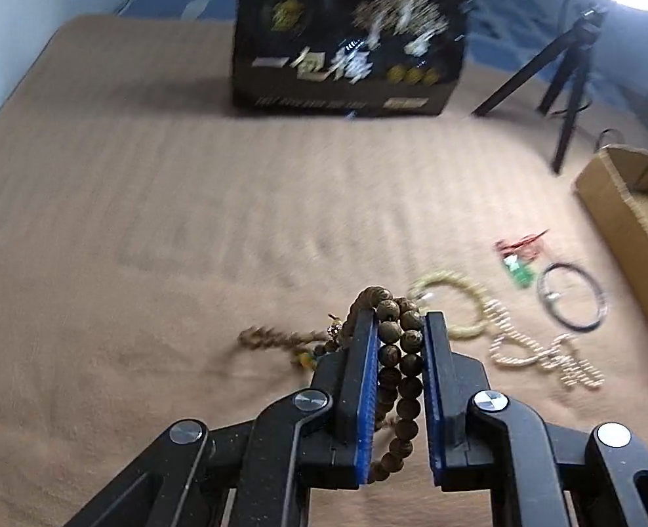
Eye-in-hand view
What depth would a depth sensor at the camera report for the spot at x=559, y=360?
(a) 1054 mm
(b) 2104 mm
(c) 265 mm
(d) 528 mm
(c) 265 mm
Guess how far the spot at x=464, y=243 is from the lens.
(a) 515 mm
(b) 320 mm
(b) 320 mm
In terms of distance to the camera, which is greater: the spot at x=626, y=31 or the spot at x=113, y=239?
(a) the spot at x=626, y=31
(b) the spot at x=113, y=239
(a) the spot at x=626, y=31
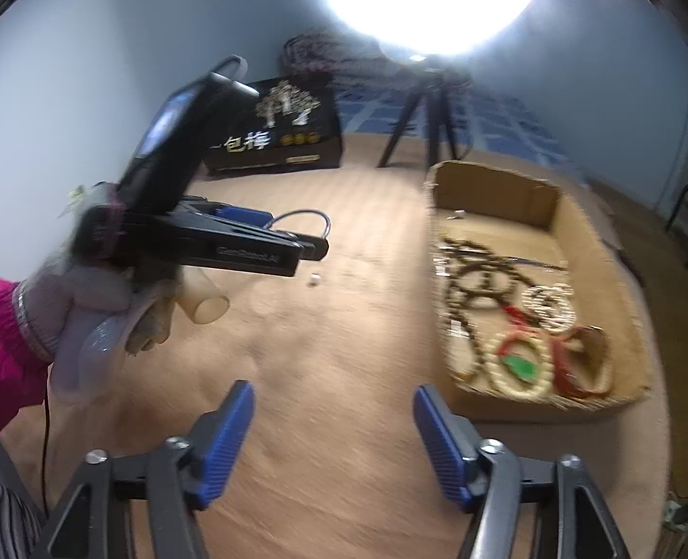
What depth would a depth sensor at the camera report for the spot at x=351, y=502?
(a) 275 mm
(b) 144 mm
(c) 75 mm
(b) 144 mm
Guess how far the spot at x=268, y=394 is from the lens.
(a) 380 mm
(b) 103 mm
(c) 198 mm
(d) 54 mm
(c) 198 mm
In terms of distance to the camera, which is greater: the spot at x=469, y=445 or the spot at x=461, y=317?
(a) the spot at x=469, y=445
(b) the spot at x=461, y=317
(b) the spot at x=461, y=317
